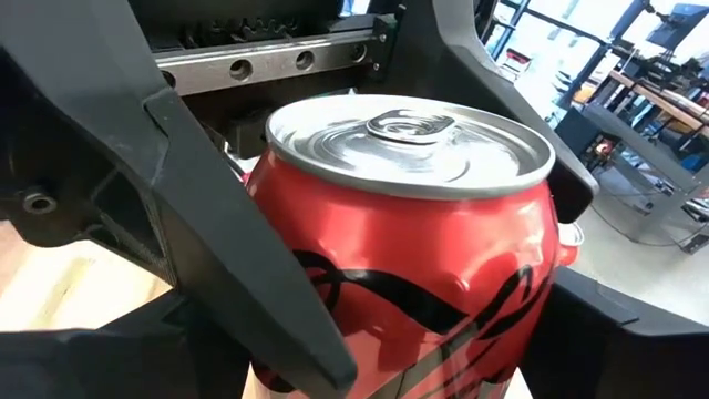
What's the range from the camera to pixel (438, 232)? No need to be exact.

6cm.

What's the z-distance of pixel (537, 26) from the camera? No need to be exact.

402cm.

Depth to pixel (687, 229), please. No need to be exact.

264cm.

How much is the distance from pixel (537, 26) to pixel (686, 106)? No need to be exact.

205cm.

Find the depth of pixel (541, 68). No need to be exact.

406cm.

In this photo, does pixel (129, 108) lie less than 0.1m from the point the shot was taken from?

Yes.

